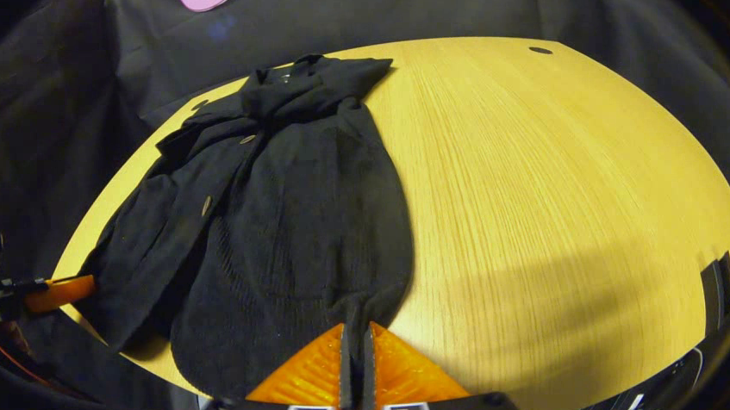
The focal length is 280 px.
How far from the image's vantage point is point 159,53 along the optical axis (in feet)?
2.280

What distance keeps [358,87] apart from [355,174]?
0.662 ft

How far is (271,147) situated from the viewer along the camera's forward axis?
0.290 metres

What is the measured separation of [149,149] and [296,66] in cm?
37.9

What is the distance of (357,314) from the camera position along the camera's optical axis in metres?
0.143

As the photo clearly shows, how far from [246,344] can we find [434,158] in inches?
8.81

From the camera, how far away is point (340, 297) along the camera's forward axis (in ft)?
0.508

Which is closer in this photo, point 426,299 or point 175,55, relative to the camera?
point 426,299

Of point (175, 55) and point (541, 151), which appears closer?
point (541, 151)

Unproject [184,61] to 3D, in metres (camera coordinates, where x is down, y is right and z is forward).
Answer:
(-0.630, -0.640, 0.765)

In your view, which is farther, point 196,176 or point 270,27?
point 270,27

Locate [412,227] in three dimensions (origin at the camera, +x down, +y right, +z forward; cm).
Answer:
(1.7, 3.3, 19.3)

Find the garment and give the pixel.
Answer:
(286, 226)

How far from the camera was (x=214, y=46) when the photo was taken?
29.64 inches

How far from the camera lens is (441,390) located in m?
0.079

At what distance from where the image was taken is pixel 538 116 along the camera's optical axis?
279 millimetres

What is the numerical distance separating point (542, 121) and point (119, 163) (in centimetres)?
143.1

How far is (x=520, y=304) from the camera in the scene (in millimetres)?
136
